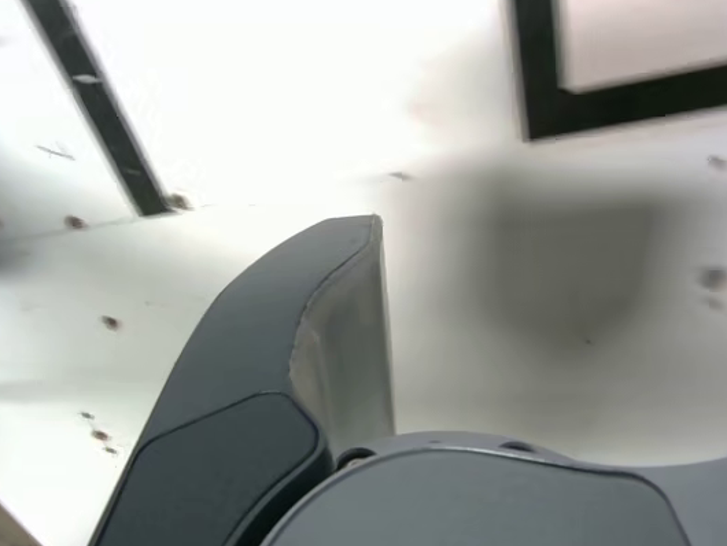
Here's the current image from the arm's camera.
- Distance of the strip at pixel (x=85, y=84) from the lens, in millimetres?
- Maybe 237 millimetres.
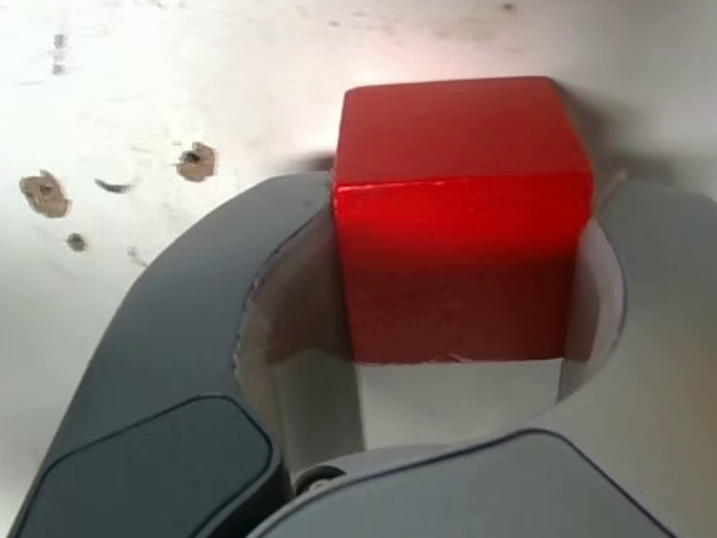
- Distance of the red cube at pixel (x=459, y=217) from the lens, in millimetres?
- Maybe 102 millimetres.
